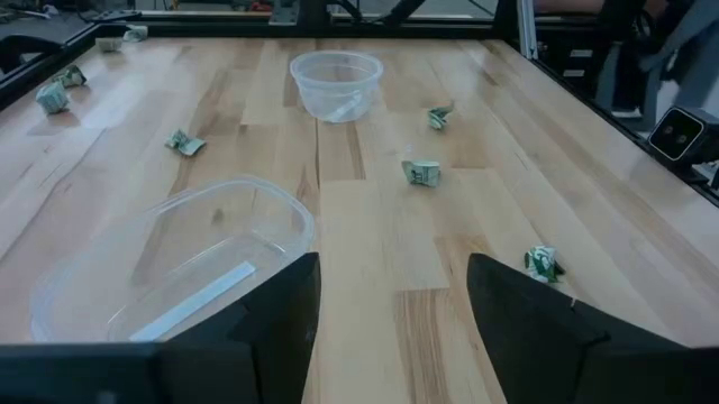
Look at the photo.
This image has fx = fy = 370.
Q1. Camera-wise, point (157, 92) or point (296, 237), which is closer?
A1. point (296, 237)

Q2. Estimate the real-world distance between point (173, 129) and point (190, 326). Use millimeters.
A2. about 254 mm

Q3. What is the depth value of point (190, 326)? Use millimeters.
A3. about 220 mm

